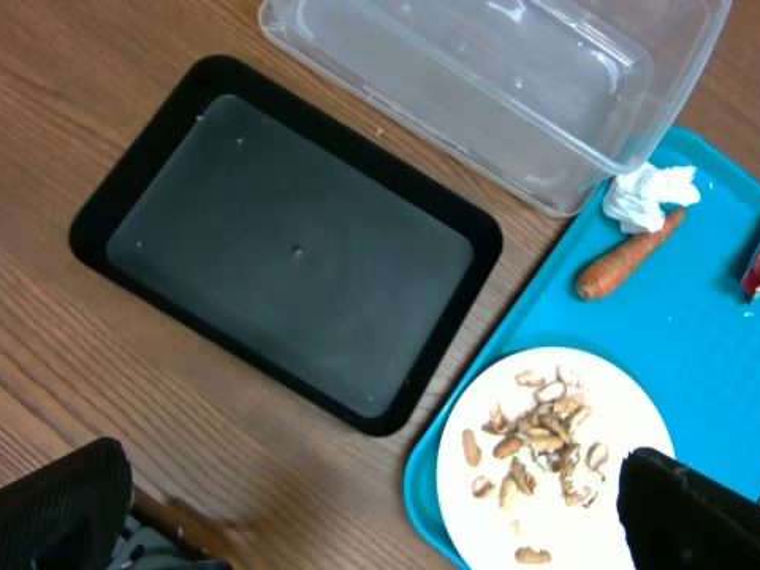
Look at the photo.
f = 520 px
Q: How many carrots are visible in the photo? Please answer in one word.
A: One
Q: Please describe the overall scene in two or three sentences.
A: A shallow black tray and a clear plastic container rest on a wooden surface with visible grain. To the right, a blue tray holds a white plate with peanut-like pieces, along with other items. Dark gripper fingers are visible at the lower left and lower right edges of the view.
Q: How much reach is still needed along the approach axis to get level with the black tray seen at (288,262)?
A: approx. 0.294 metres
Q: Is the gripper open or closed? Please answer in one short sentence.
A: The gripper is open.
